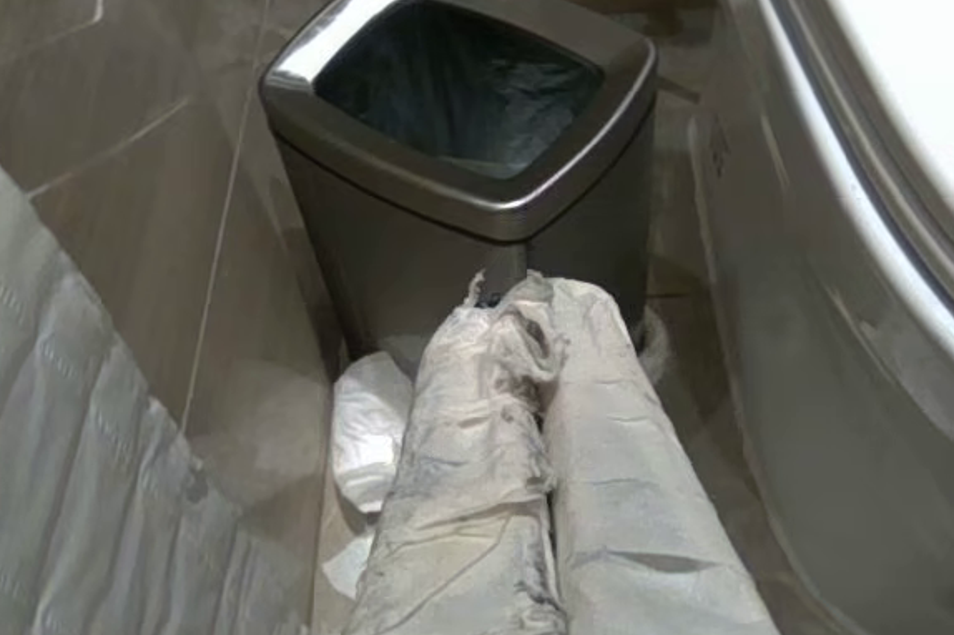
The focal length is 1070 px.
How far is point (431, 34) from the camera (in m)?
0.75
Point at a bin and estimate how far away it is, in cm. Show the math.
Position in the image: (461, 93)
Edges: (291, 183), (651, 120)
Size in the image = sqrt((651 - 291)^2 + (183 - 120)^2) = 365 px
Physical size: about 23.8 cm
Distance from the camera = focal length * physical size / size in the image = 1070 * 23.8 / 365 = 69.8 cm
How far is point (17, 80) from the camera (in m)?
0.41
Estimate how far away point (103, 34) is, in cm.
49.1
